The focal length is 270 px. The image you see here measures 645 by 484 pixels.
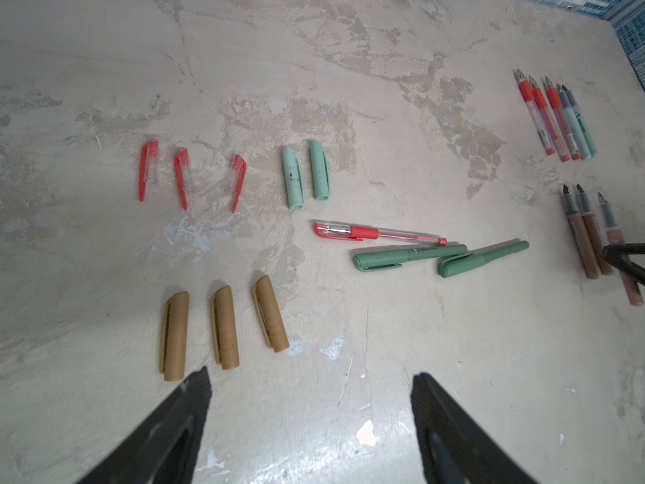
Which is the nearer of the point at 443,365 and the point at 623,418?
the point at 443,365

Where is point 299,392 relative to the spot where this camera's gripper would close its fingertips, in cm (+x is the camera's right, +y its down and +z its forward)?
(-1.5, 6.7, 13.0)

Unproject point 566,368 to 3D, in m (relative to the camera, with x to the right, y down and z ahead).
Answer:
(0.278, 0.134, 0.327)

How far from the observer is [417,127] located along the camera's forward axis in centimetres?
33.8

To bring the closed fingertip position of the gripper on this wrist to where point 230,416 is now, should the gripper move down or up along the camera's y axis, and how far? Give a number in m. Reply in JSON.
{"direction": "down", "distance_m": 0.075}

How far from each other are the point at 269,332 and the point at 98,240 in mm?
148

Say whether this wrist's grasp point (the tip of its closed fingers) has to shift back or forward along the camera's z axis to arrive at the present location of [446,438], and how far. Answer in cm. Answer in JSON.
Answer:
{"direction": "back", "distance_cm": 2.8}

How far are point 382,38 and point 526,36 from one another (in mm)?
308

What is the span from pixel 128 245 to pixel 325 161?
187 millimetres

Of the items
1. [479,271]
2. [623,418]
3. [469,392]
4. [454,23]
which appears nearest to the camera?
[469,392]

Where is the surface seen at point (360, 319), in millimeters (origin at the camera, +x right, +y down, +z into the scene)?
(34, 67, 257)

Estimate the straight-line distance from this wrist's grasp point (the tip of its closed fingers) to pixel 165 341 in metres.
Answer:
0.15

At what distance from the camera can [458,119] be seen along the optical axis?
367 millimetres

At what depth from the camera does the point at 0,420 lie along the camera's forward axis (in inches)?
6.44

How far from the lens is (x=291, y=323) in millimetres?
236

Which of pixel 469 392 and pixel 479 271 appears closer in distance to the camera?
pixel 469 392

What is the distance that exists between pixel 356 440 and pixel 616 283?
0.42 meters

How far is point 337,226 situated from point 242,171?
0.332 feet

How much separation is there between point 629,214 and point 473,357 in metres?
0.39

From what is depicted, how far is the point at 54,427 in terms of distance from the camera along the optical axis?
171 millimetres

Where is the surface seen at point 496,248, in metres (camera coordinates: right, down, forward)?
(0.207, 0.007, 0.333)

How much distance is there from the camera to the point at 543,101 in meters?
0.43

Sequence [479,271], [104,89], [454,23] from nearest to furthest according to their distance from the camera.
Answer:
[104,89] → [479,271] → [454,23]

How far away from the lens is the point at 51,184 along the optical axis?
7.81 inches

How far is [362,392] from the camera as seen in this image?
0.795 feet

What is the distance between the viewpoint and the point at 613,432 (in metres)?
0.33

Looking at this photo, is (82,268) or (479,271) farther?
(479,271)
